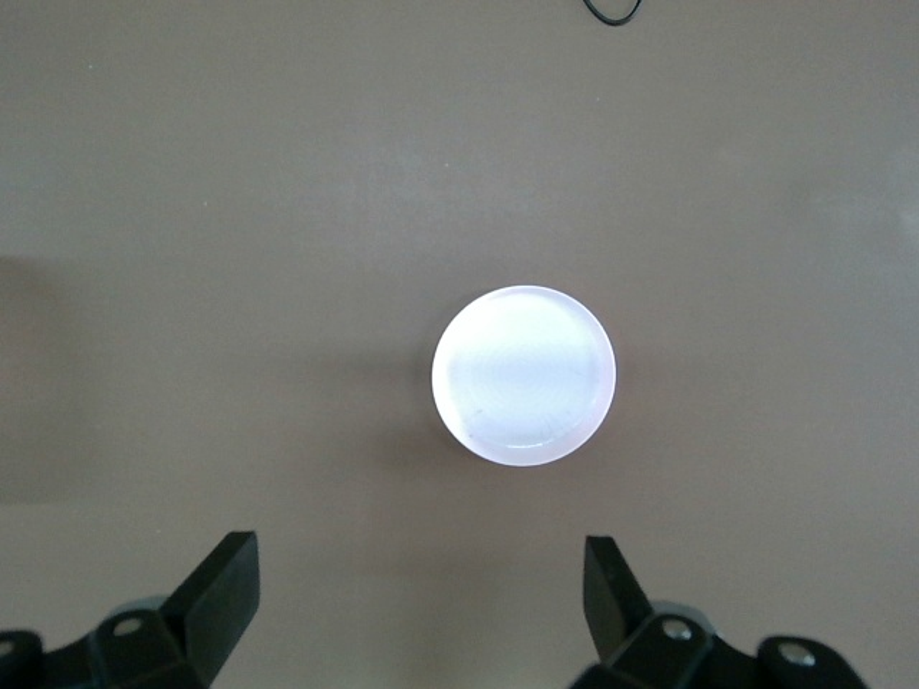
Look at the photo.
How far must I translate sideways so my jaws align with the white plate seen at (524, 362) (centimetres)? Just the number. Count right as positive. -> 7.7
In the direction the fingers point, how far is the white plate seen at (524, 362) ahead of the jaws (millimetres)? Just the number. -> 405
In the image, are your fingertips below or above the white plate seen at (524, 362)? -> below
